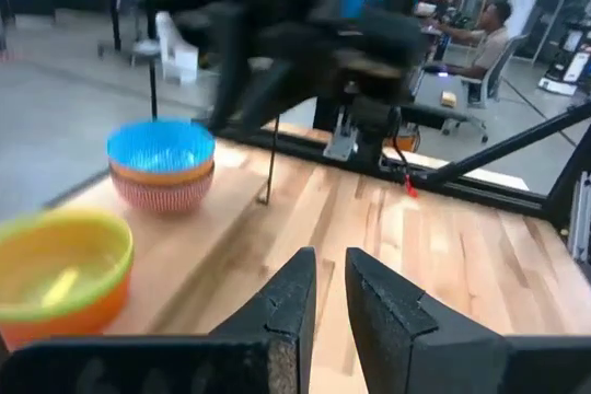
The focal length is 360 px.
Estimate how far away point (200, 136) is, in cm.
43.6
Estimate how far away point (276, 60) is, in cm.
21.6
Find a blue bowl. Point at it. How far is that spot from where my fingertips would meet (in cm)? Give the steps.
Where the fingertips would meet: pixel (331, 262), depth ≈ 11.0 cm
Blue bowl: pixel (162, 147), depth ≈ 44.1 cm
Forward = object depth − fingertip depth = 44.1 − 11.0 = 33.1 cm
Right of the fingertips ≈ -18.0 cm
Down from the fingertips ≈ -8.5 cm
Total distance = √(forward² + right² + down²) = √(33.1² + (-18.0)² + (-8.5)²) = 38.6 cm
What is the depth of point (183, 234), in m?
0.410
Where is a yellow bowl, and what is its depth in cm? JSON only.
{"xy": [46, 264], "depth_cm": 31.5}
